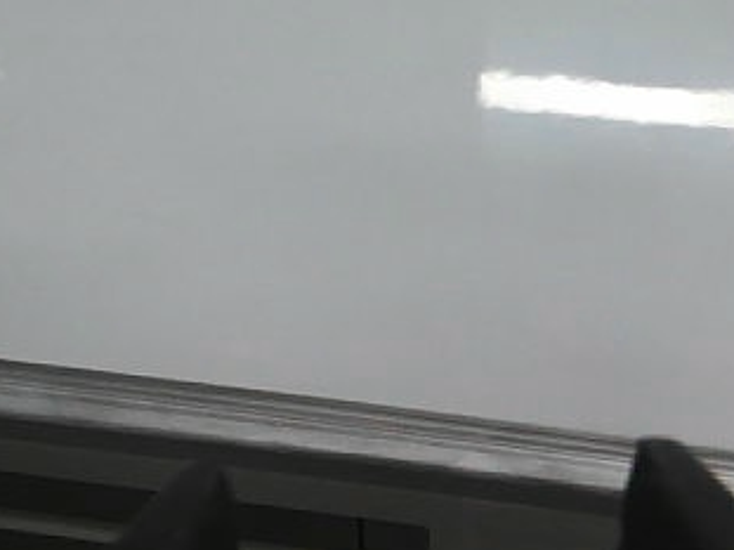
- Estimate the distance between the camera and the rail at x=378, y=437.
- From the viewpoint of this photo, the rail at x=378, y=437 is 381 mm away.
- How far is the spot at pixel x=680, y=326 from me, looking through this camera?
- The range from the camera to the spot at pixel x=680, y=326 is 357 mm.
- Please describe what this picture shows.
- A plain, glossy pale grey surface fills most of the view, with a slanted metallic edge below it, darker areas at the bottom, and two blurry dark gripper fingers at the lower edge.
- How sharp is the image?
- Rather soft and grainy, with blurry fingers
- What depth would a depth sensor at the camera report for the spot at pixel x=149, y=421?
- Relative to the camera, the spot at pixel x=149, y=421 sits at a depth of 394 mm.
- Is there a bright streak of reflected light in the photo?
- Yes, a bright white streak shows on the pale surface at the upper right.
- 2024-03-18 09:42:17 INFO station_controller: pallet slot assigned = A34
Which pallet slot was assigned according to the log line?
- The assigned pallet slot was A34.
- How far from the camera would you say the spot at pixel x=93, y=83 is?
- The depth of the spot at pixel x=93, y=83 is 386 mm.
